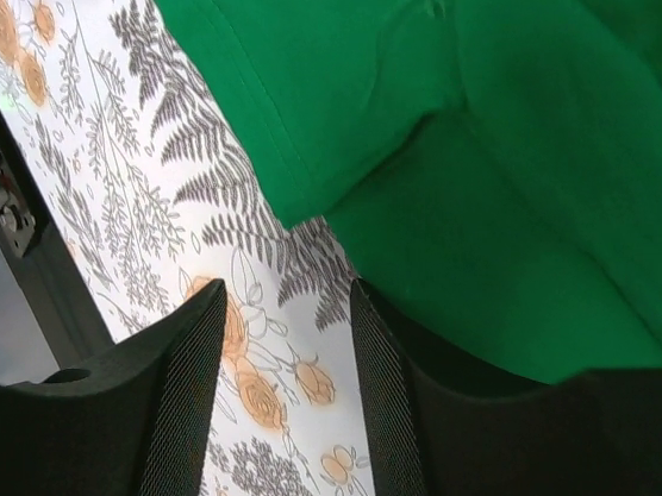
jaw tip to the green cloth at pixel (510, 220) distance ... 7 centimeters.
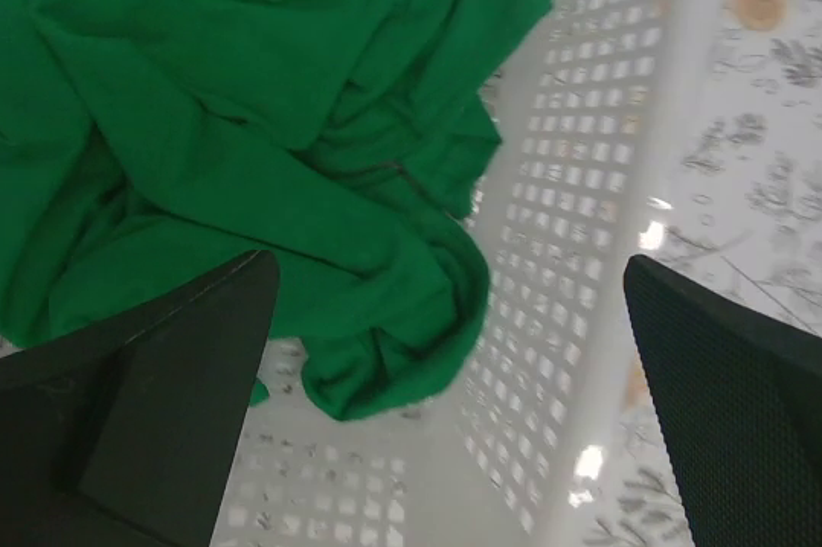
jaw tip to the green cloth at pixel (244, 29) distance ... 15 centimeters.
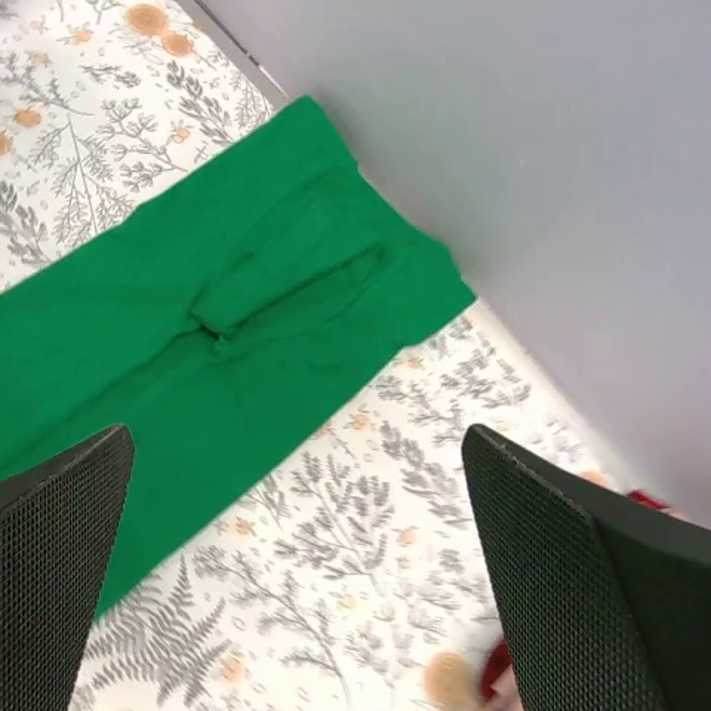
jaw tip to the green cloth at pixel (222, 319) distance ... 32 centimeters.
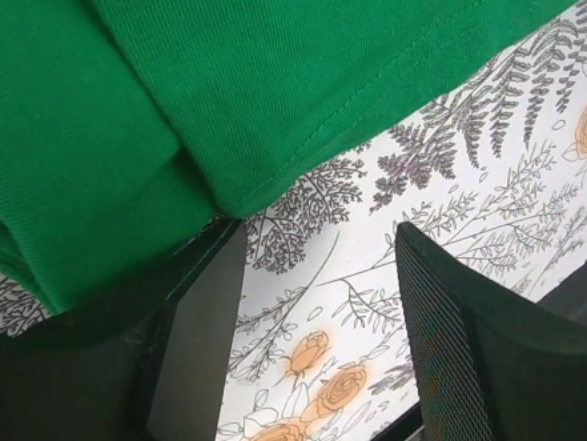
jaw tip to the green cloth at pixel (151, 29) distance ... 8 centimeters.
